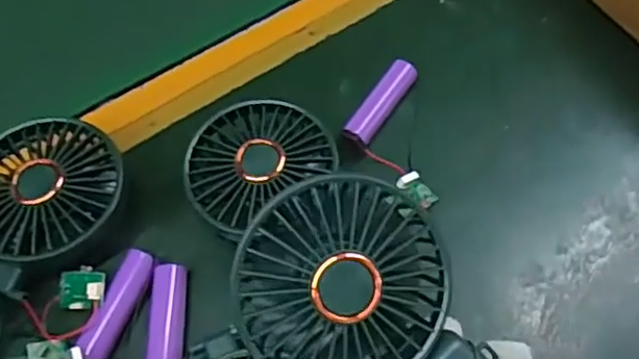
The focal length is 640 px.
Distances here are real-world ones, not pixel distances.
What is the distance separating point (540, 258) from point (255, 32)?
253 millimetres

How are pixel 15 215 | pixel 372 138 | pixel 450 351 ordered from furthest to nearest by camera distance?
1. pixel 372 138
2. pixel 15 215
3. pixel 450 351

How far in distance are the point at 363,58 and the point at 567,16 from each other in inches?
6.18

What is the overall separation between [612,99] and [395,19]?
0.164 meters

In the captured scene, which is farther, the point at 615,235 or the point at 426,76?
the point at 426,76

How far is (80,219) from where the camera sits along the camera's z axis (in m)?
0.386

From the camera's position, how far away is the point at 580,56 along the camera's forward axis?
44.4 cm

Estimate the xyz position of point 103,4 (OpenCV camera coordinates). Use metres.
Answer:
(-0.201, -0.165, 0.622)

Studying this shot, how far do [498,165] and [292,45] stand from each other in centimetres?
16.9

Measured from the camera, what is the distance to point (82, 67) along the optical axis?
2.114 ft

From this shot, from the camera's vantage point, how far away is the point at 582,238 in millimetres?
386

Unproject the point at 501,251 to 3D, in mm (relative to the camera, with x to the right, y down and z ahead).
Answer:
(112, 44, 385)

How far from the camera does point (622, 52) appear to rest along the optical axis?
0.444 metres

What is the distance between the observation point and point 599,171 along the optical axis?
40.7 cm

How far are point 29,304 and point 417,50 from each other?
0.287 metres

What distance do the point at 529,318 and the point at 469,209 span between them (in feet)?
0.246

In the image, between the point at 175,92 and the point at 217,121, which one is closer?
the point at 217,121

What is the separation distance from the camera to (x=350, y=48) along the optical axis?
1.496 ft

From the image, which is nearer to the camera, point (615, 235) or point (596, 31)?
point (615, 235)

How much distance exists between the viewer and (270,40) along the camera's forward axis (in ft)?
1.519

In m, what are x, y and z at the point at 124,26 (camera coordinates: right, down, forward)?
(-0.186, -0.148, 0.636)

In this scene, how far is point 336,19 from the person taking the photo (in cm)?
46.6

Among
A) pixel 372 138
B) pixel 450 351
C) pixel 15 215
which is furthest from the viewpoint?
pixel 372 138
